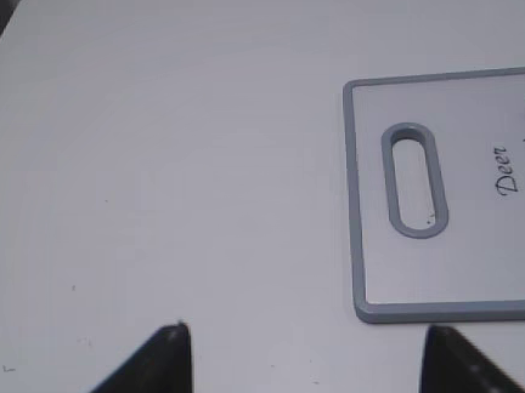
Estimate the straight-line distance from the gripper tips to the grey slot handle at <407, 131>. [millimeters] 368 millimeters
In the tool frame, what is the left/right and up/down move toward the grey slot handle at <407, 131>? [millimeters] right: 84 millimeters, then down: 33 millimeters
